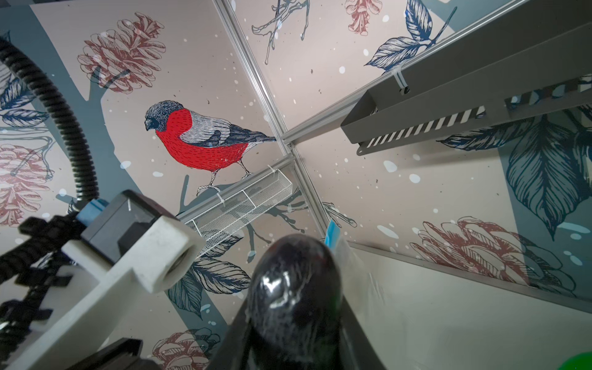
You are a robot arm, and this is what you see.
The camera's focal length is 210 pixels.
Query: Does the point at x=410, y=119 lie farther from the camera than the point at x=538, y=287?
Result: no
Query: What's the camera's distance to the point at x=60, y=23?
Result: Approximately 50.7 cm.
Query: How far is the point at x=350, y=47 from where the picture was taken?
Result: 46.0 cm from the camera.
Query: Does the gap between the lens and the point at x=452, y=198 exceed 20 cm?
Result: yes
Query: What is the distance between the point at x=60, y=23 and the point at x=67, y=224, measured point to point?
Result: 71.3 cm
